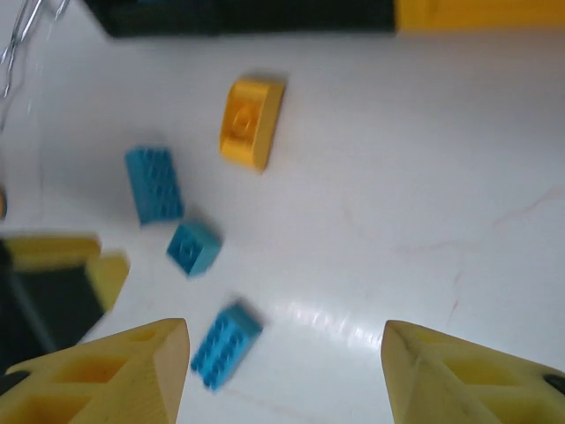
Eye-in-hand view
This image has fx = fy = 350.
Which is nearer the fingertip pads, the long blue lego @ (234, 331) or the square blue brick @ (152, 172)? Answer: the long blue lego
What's the distance between the gripper's fingertips and the yellow lego @ (253, 99)? A rough figure will do. Answer: ~18 centimetres
